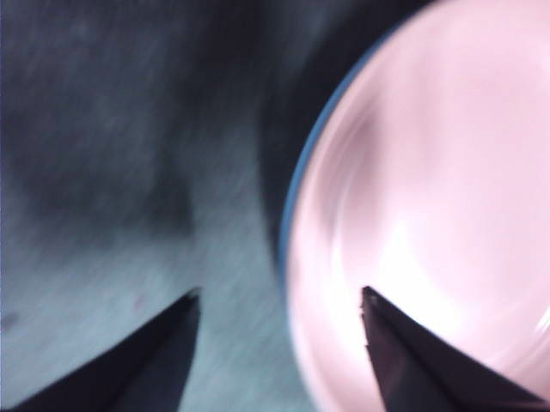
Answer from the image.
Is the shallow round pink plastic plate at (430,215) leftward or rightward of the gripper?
right
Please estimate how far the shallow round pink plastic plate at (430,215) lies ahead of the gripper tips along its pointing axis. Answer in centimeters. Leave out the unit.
5.4
